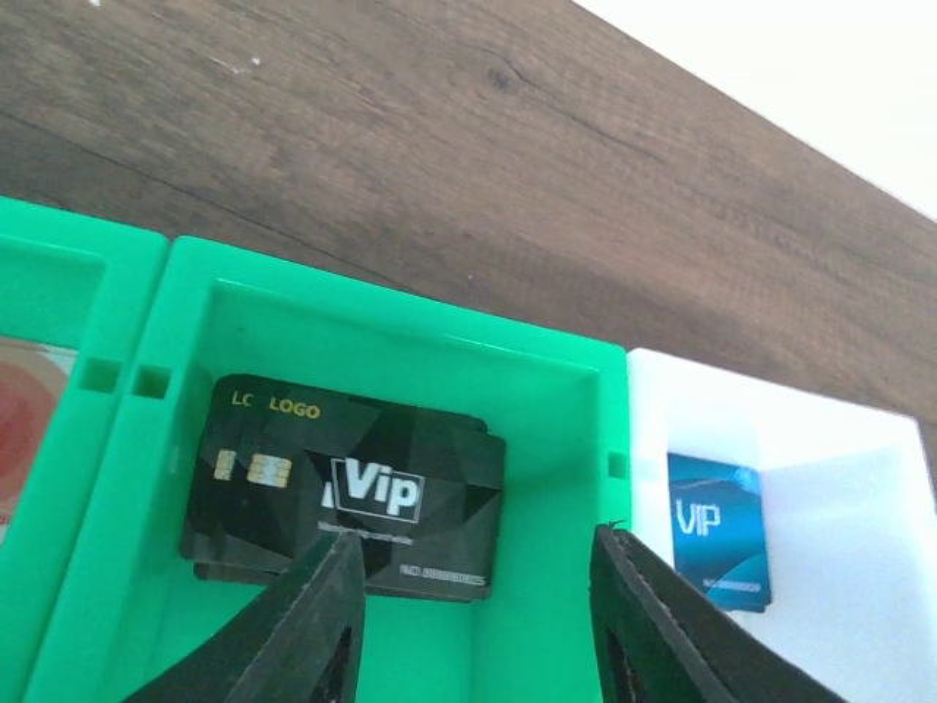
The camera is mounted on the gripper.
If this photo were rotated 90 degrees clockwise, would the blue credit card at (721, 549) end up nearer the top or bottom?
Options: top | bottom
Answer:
bottom
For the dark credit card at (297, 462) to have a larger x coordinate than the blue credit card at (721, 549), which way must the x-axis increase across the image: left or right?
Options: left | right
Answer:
left
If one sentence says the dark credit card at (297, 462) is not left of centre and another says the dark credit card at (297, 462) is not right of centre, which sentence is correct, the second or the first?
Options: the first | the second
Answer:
the second
